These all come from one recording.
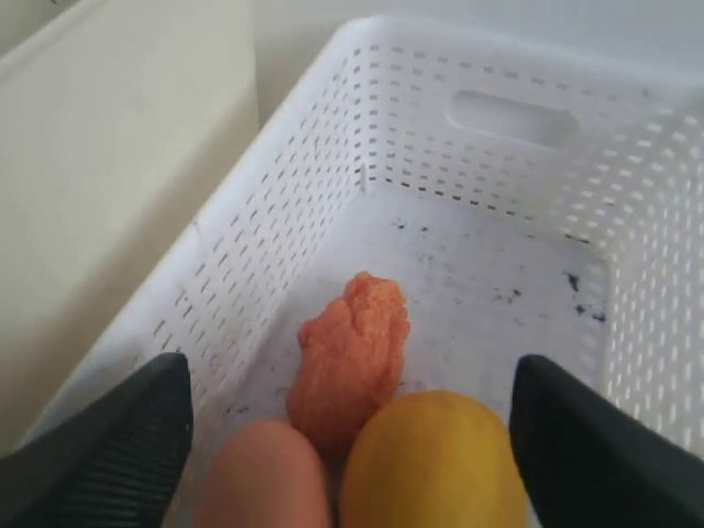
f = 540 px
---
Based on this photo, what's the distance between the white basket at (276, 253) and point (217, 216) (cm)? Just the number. 5
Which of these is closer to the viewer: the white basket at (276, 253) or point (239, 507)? point (239, 507)
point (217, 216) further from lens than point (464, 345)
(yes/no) No.
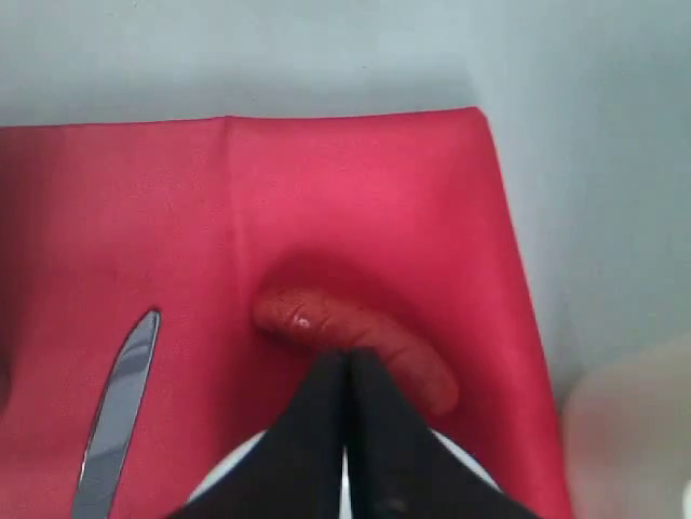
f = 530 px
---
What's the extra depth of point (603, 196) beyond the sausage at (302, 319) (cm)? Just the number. 7
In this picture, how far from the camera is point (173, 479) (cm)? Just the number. 22
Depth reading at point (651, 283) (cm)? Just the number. 28
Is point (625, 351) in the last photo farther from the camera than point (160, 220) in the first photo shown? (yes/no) Yes.
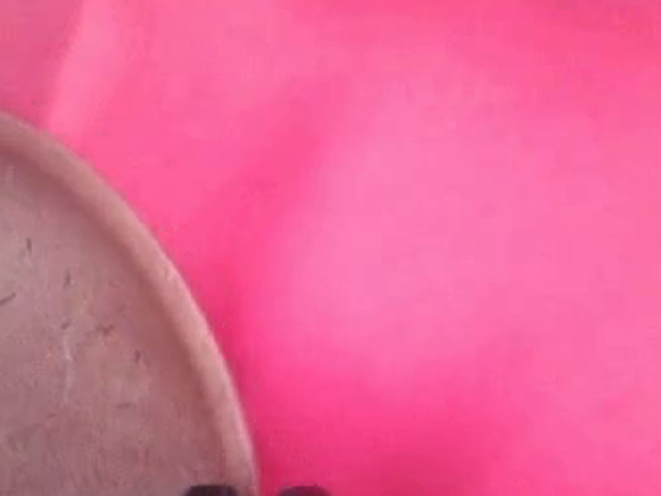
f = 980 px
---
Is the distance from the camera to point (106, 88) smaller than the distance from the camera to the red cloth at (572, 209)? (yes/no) No.
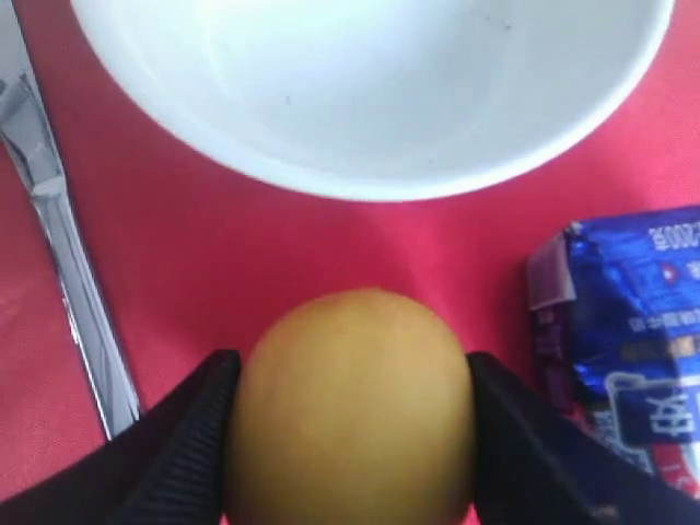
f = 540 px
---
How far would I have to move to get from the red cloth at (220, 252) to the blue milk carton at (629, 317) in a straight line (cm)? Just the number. 10
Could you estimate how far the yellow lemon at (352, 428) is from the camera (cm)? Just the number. 8
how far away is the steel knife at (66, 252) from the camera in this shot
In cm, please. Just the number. 15
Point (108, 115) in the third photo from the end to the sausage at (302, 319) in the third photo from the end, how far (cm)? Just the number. 15
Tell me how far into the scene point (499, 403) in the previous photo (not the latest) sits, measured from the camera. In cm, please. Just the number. 13
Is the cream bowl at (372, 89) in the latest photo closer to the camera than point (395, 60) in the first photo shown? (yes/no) Yes.
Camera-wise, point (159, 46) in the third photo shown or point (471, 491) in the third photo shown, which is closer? point (471, 491) in the third photo shown
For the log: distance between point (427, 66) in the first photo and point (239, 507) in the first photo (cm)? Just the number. 17
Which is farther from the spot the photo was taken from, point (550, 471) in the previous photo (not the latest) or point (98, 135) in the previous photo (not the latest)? point (98, 135) in the previous photo (not the latest)
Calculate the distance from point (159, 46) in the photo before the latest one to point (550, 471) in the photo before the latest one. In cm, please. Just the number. 9
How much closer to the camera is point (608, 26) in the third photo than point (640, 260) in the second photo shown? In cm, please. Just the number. 15
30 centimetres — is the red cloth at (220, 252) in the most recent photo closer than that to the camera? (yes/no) Yes.
